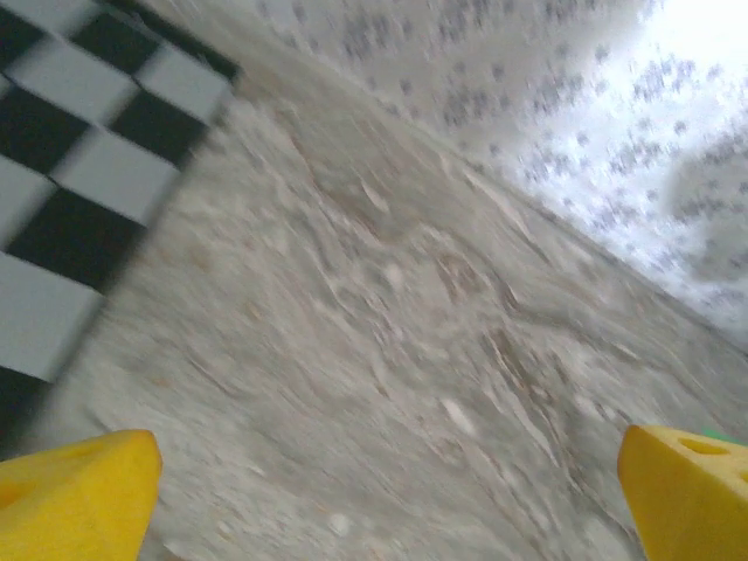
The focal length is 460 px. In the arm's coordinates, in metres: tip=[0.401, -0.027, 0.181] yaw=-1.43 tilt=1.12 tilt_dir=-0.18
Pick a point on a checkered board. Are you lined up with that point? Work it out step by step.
Checkered board: pixel (82, 152)
Where the gripper would land if lowered straight down: (190, 521)
Gap right in the image ≈ -0.094 m
Gap up in the image ≈ 0.145 m
Image right, in the arm's axes = (cos(yaw), sin(yaw)) = (cos(-1.43), sin(-1.43)) = (0.140, -0.990)
Image up, in the arm's axes = (-sin(yaw), cos(yaw)) = (0.990, 0.140)
Move = gap right × image right + gap up × image up = -0.094 × (0.140, -0.990) + 0.145 × (0.990, 0.140) = (0.130, 0.113) m
Goal = tip + move = (0.401, -0.027) + (0.130, 0.113) = (0.531, 0.086) m
Length of the move = √(0.130² + 0.113²) = 0.172 m
Lined up (within 0.02 m)? 0.172 ≥ 0.02, so no
